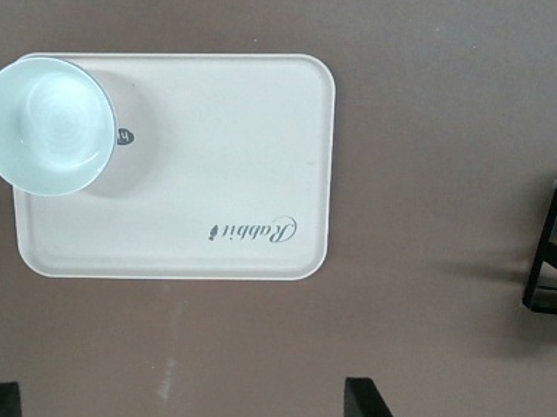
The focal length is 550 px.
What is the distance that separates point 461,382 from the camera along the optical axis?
61.1 cm

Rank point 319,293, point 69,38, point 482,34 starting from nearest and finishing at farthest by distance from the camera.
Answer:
point 69,38 < point 482,34 < point 319,293

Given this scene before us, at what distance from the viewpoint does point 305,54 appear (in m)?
0.499

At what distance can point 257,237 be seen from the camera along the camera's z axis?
1.781 ft

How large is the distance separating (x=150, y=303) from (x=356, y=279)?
0.211 metres

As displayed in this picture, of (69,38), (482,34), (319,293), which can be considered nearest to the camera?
(69,38)

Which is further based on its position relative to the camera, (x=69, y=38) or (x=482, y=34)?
(x=482, y=34)

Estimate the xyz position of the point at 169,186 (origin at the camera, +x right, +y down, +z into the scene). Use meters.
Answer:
(-0.106, -0.021, 0.521)

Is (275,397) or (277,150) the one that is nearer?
(277,150)

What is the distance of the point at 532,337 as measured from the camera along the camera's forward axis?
0.602 meters

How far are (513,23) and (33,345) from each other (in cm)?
56.7

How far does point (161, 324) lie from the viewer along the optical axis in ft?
1.845

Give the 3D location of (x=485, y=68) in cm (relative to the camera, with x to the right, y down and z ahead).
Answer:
(18.9, -13.0, 51.9)

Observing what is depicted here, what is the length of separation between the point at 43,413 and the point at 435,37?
0.555m

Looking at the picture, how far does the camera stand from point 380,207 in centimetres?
54.8

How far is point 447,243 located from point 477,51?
18.6 centimetres

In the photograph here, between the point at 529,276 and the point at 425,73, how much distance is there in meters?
0.234

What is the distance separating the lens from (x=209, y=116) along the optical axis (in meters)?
0.505

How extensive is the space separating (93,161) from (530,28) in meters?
0.413

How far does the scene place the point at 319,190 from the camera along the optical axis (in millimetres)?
535

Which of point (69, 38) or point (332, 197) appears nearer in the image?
point (69, 38)

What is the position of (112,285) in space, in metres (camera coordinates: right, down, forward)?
(-0.170, 0.078, 0.545)

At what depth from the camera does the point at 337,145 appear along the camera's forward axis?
20.72 inches
